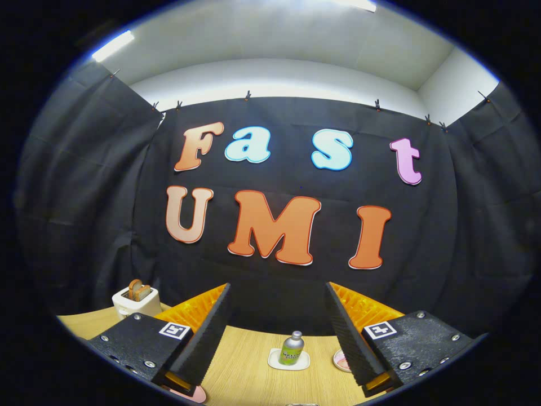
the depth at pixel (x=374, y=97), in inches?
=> 33.2 inches.
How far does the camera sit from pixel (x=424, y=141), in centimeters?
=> 70.4 centimeters.
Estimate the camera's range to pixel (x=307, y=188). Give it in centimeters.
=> 77.9 centimeters.
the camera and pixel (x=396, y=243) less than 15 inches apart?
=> No.
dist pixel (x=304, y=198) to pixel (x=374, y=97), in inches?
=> 35.9 inches.
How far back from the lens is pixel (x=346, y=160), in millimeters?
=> 770 millimeters.
